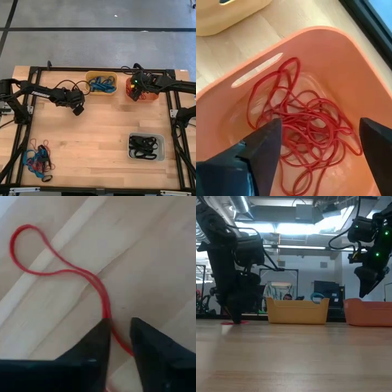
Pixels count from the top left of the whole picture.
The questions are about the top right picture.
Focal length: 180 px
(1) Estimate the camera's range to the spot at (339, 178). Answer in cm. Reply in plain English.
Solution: The spot at (339, 178) lies at roughly 20.2 cm from the camera.
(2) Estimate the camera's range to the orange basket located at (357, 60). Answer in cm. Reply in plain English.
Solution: The orange basket located at (357, 60) lies at roughly 14.4 cm from the camera.
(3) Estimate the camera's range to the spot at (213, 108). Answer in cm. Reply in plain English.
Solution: The spot at (213, 108) lies at roughly 13.6 cm from the camera.
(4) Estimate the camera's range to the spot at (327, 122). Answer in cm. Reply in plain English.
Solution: The spot at (327, 122) lies at roughly 19.9 cm from the camera.
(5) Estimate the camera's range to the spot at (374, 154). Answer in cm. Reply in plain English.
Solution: The spot at (374, 154) lies at roughly 8.6 cm from the camera.
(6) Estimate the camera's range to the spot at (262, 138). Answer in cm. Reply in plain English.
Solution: The spot at (262, 138) lies at roughly 7.7 cm from the camera.
